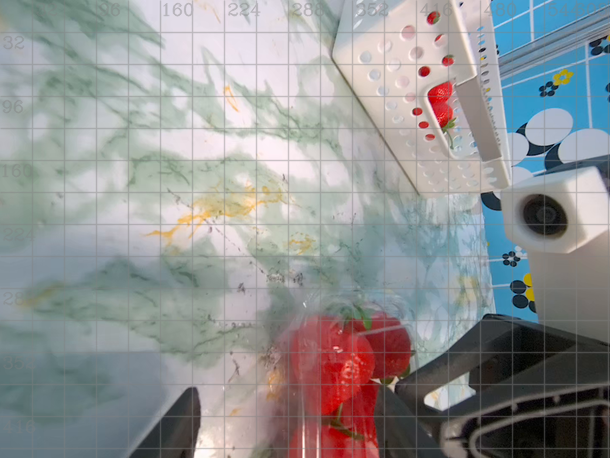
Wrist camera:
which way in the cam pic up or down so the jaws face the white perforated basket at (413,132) Shift up, then it points at the white perforated basket at (413,132).
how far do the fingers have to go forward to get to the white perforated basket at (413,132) Approximately 202 millimetres.
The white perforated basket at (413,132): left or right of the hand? For the white perforated basket at (413,132), it's right.
